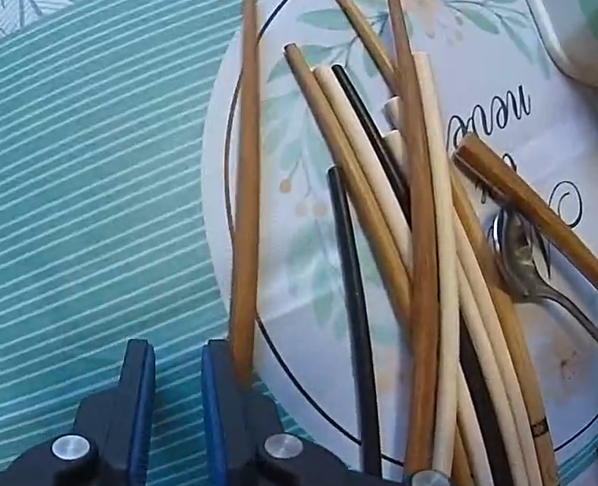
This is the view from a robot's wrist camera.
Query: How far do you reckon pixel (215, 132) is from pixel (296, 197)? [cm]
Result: About 3.4 centimetres, straight-line.
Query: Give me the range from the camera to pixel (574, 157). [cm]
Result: It's 17.6 centimetres away.
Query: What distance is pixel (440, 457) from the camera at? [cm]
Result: 14.2 centimetres or so.
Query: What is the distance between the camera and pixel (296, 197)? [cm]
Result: About 15.4 centimetres.
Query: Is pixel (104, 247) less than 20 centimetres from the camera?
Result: Yes.
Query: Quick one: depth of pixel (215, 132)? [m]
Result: About 0.153 metres.
